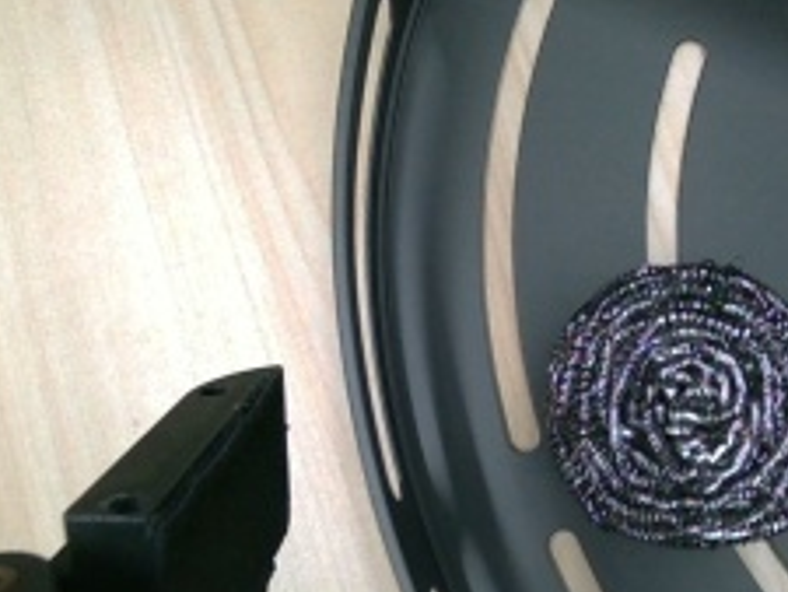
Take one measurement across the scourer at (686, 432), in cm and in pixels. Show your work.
Real size: about 5.6 cm
Edge pixels: (686, 264), (686, 544)
Size in the image = 544 - 264 = 280 px
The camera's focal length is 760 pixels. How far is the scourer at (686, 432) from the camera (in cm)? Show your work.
Depth = focal length * real size / size in the image = 760 * 5.6 / 280 = 15.2 cm
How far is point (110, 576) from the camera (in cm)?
6.4
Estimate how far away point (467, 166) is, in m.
0.191
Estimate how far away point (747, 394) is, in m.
0.146
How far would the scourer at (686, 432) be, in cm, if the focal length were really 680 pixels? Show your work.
Depth = focal length * real size / size in the image = 680 * 5.6 / 280 = 13.6 cm
